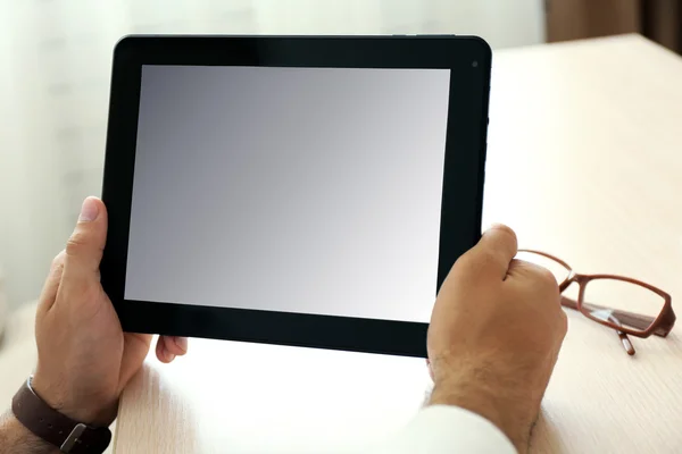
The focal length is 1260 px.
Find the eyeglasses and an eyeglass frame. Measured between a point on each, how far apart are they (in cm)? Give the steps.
Eyeglasses: at (612, 300), depth ~ 90.4 cm
Eyeglass frame: at (622, 330), depth ~ 85.2 cm
Difference in the image plane ~ 1.8 cm
Depth difference = 90.4 - 85.2 = 5.2 cm
Total distance = sqrt(difference in the image plane**2 + depth difference**2) = sqrt(1.8**2 + 5.2**2) = 5.5 cm
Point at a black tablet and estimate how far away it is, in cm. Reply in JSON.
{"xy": [292, 183], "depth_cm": 81.4}
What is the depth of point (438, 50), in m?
0.80
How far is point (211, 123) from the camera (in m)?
0.83
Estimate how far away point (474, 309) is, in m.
0.76
